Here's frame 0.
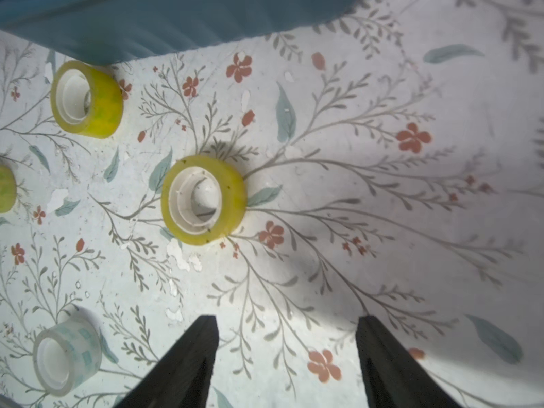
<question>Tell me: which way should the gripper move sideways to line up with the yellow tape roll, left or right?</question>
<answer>left</answer>
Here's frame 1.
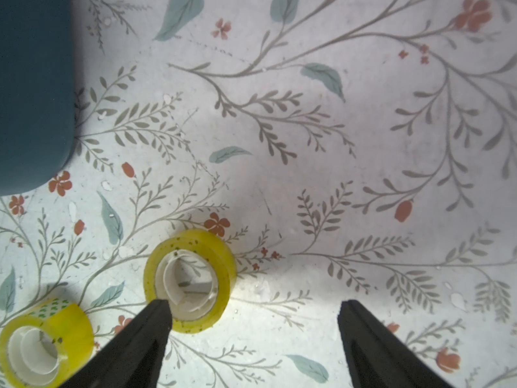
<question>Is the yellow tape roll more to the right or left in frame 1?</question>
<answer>left</answer>
